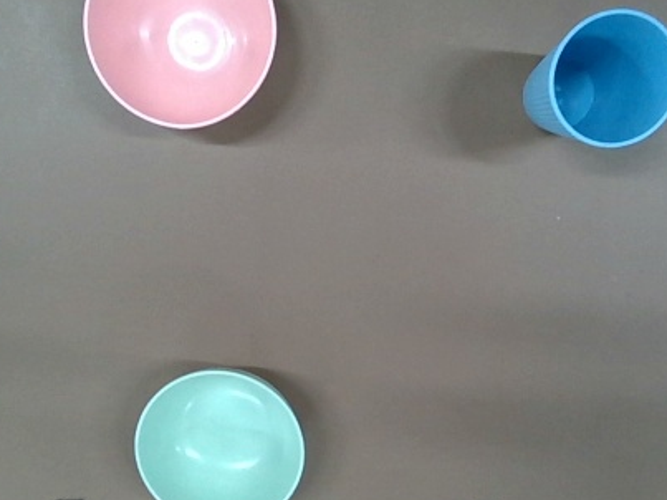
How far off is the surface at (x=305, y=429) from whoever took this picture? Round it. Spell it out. fifty-five centimetres
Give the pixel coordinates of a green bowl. (x=220, y=447)
